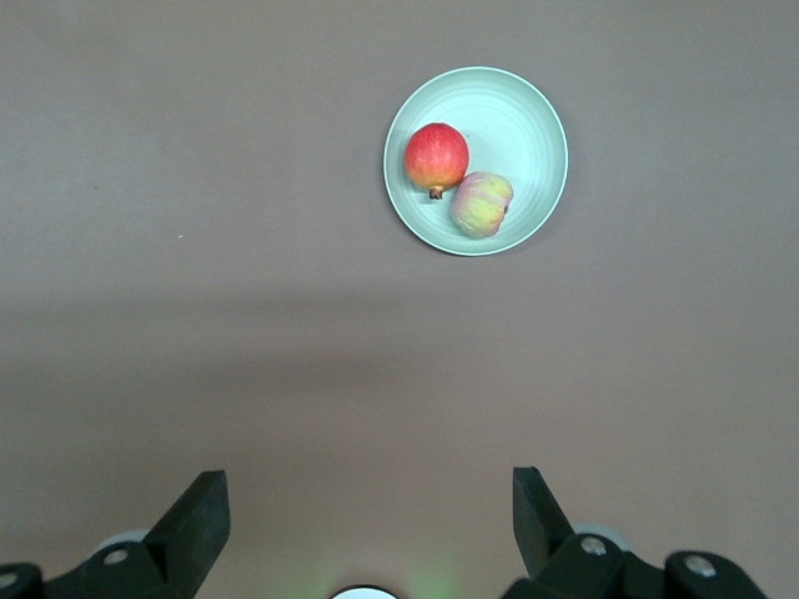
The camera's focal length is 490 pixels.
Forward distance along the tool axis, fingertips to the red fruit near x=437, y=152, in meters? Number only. 0.404
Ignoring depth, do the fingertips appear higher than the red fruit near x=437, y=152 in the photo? no
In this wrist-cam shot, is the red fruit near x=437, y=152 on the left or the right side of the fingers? right
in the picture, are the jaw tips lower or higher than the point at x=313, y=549 higher
